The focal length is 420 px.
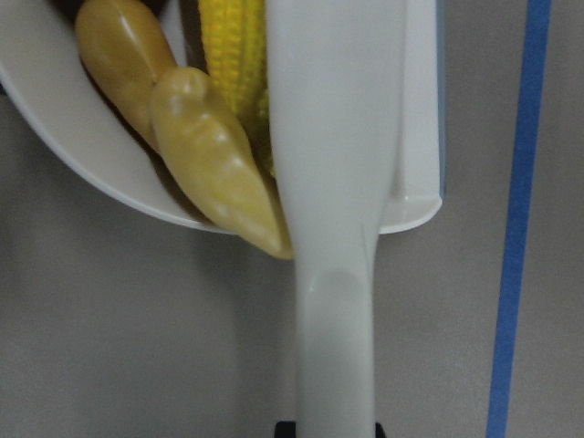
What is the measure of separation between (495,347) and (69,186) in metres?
0.23

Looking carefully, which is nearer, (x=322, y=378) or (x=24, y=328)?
(x=322, y=378)

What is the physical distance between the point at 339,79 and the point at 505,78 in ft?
0.35

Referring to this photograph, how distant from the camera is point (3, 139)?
206 mm

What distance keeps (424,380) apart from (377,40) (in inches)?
6.85

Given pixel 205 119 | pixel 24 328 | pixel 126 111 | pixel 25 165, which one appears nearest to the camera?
pixel 205 119

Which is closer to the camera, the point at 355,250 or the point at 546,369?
the point at 355,250

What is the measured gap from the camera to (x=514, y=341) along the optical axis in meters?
0.21

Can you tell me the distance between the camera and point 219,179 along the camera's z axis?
14.3 cm

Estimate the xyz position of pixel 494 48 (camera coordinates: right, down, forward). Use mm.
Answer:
(88, -74, 185)

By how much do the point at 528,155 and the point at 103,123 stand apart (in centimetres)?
18.5

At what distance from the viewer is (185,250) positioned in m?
0.21

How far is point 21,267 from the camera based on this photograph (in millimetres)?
221

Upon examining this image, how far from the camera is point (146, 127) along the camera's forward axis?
16.9 centimetres

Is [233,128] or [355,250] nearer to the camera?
[355,250]

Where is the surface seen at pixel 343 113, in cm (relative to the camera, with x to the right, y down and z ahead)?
(1.5, -3.0, 12.3)

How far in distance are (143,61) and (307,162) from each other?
0.279 feet

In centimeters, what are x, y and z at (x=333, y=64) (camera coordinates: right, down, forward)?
(1.2, -4.4, 12.1)

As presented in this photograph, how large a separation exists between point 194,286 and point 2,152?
0.12 m

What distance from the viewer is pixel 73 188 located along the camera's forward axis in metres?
0.21

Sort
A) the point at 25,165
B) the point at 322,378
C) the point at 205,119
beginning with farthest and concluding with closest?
the point at 25,165
the point at 205,119
the point at 322,378

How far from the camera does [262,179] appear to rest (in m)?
0.15

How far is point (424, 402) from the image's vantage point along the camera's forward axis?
224 mm
